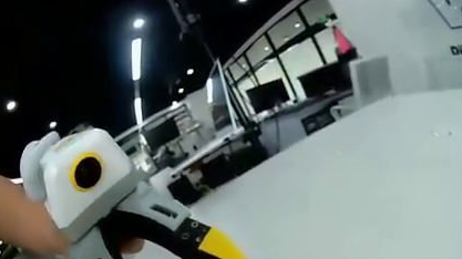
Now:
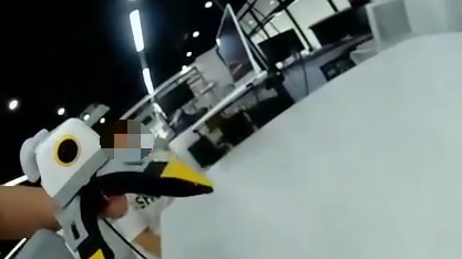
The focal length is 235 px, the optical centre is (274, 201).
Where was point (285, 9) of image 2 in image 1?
[277, 57]
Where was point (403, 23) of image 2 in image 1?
[384, 80]
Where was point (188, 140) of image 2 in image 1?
[169, 177]
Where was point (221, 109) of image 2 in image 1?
[199, 158]
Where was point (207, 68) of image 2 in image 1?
[196, 107]
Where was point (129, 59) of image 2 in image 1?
[123, 85]
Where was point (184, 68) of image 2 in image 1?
[174, 103]
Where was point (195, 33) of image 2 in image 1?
[189, 71]
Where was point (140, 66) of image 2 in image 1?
[133, 95]
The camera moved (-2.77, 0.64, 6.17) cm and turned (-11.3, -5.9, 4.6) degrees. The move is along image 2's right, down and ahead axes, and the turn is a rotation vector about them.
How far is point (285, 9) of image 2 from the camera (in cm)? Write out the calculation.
Same point in image 1: (277, 57)
Lens distortion: too large to triangulate
Depth by eye ≈ 280.0 cm
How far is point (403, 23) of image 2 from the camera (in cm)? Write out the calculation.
Same point in image 1: (384, 80)
Lens distortion: too large to triangulate
Depth by eye ≈ 109.1 cm
